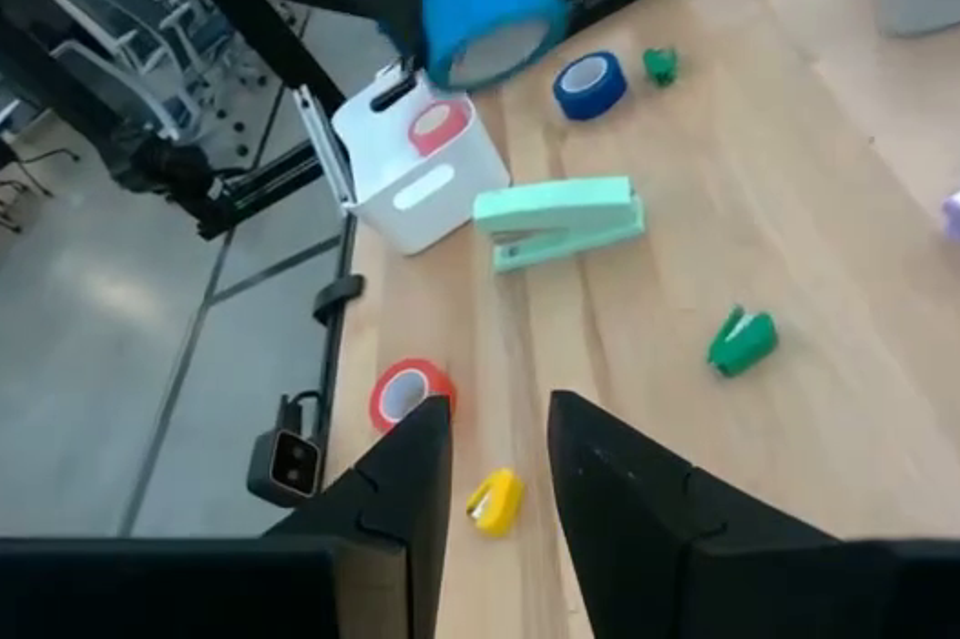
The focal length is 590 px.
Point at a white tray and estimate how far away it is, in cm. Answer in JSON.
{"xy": [421, 188], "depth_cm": 49.5}
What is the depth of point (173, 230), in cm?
350.8
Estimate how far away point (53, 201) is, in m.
5.431
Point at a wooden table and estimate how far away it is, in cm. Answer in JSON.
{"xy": [875, 294], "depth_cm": 30.8}
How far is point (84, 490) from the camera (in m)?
2.384
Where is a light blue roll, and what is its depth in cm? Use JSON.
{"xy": [487, 33], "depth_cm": 21.4}
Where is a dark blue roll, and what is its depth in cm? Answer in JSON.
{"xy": [592, 86], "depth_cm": 50.2}
